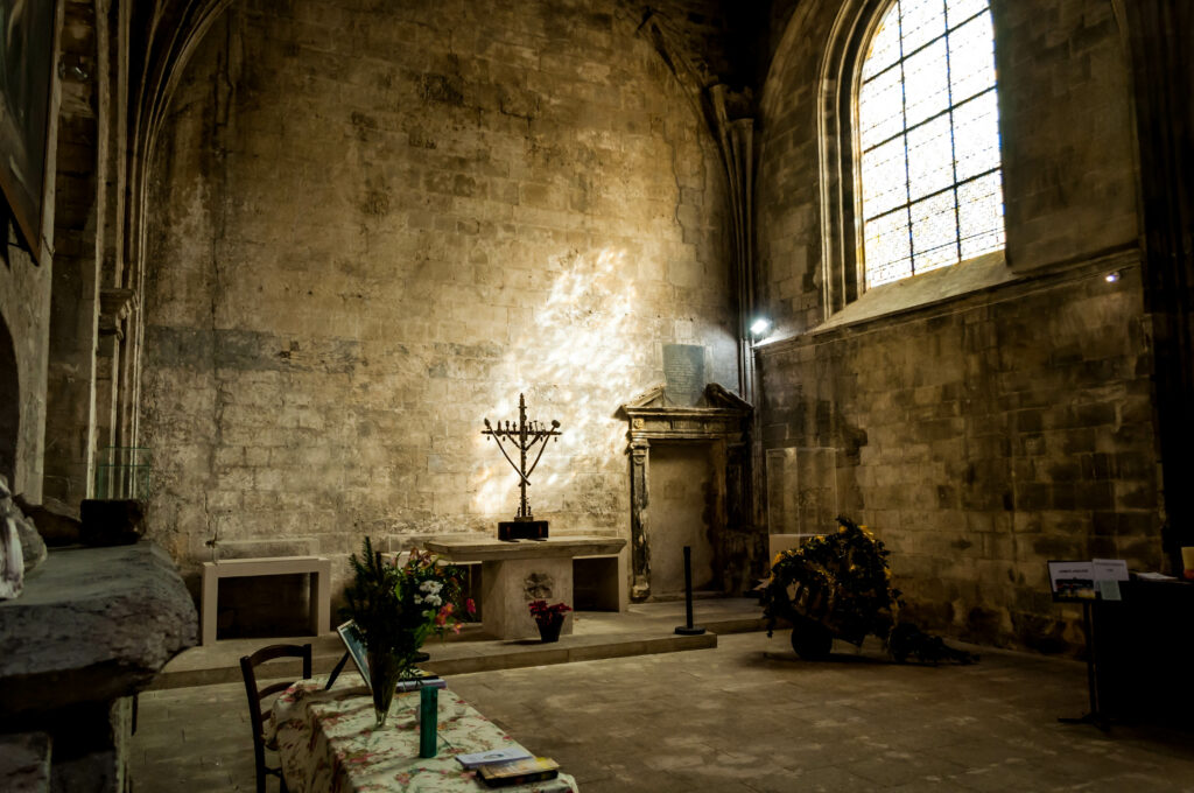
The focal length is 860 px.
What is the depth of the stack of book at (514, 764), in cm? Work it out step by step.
Opposite edges: (457, 757), (559, 772)
True size ≈ 31.0 cm
Size in pixels = √((559 - 457)² + (772 - 757)²) = 103 px
Depth = focal length · true size / size in pixels = 860 · 31.0 / 103 = 258.8 cm
